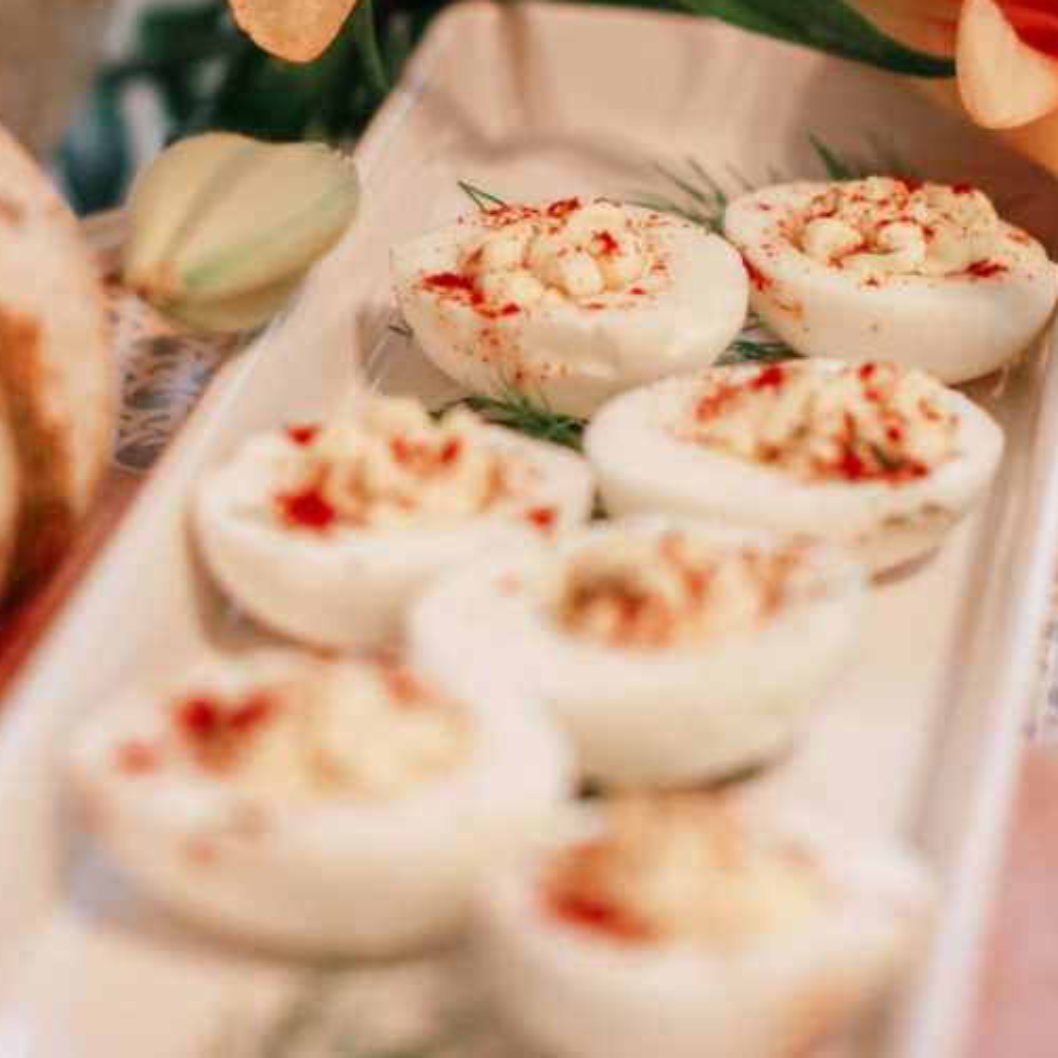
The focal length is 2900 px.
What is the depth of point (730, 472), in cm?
36.1
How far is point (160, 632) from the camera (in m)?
0.34
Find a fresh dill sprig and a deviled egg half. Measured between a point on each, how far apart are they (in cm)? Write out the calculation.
Fresh dill sprig: at (524, 417), depth ≈ 39.7 cm
Deviled egg half: at (318, 796), depth ≈ 30.3 cm
Offset across the image ≈ 4.5 cm
Depth offset = 39.7 − 30.3 = 9.4 cm
Straight-line distance = √(offset across the image² + depth offset²) = √(4.5² + 9.4²) = 10.4 cm
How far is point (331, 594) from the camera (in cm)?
34.0
